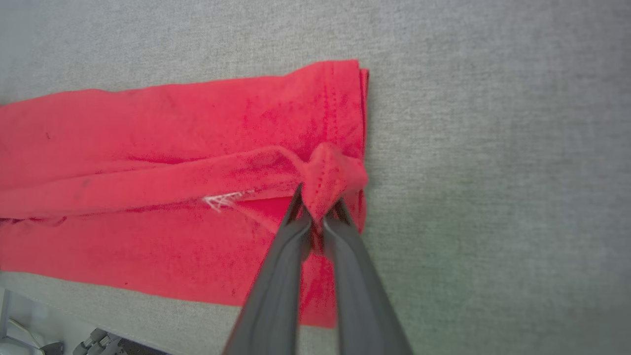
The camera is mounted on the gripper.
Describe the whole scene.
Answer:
A red piece of fabric lies on a grey textured surface, with a small patch of white threads or stitching showing on it. A dark two-fingered gripper reaches in from the bottom and pinches a fold of the fabric near its right edge. Some dark equipment is partly visible in the bottom left corner.
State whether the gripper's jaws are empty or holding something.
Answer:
Holding something
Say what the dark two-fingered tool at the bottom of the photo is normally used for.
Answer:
Gripping and picking up objects
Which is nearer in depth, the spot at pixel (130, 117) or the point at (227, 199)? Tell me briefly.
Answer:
It looks like the point at (227, 199) is nearer.
